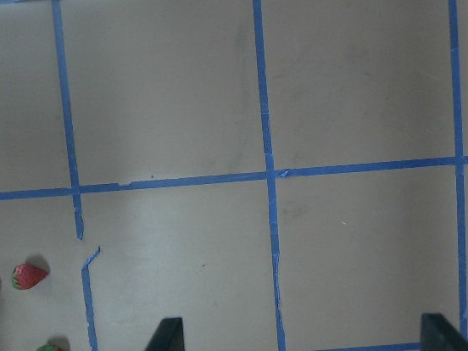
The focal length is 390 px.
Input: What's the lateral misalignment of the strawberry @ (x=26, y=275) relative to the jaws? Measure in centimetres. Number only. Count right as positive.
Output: -31.0
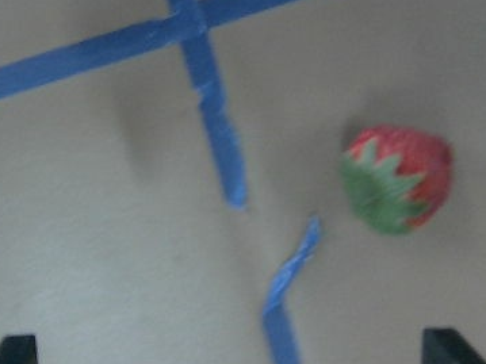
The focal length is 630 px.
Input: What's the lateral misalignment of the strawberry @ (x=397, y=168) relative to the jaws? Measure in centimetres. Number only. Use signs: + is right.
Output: 4.9
